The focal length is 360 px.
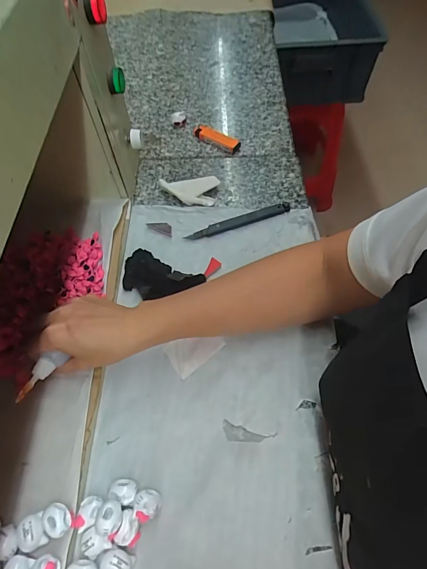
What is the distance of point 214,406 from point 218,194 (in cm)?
30.0

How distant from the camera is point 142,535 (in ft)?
1.00

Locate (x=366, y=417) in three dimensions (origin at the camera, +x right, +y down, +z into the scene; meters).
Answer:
(0.105, 0.091, 0.246)

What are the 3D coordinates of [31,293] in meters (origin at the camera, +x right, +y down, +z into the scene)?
(-0.204, 0.010, 0.402)

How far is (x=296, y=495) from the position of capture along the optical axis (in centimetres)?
32.5

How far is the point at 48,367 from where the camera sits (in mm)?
332

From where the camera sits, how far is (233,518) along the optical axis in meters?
0.32

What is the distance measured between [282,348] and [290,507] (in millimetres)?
149

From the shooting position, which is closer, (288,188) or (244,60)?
(288,188)

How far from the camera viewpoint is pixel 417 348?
21.3 cm

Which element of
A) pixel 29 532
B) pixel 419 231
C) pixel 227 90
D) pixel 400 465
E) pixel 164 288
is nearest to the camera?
pixel 400 465

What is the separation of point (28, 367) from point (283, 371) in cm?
26.9

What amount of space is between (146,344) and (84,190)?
0.25m

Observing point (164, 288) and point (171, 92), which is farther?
point (171, 92)

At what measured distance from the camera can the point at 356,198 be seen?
1867mm

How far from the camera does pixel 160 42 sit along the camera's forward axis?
763mm

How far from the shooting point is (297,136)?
1.28 meters

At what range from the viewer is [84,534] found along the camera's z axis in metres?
0.30

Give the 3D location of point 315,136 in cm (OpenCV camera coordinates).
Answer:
(39.3, -57.0, 137.7)

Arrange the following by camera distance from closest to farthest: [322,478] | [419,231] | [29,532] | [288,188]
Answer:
[419,231] < [29,532] < [322,478] < [288,188]

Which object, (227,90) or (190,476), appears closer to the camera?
(190,476)

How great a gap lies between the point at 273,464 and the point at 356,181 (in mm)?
1736

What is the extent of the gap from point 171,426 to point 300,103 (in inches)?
39.43
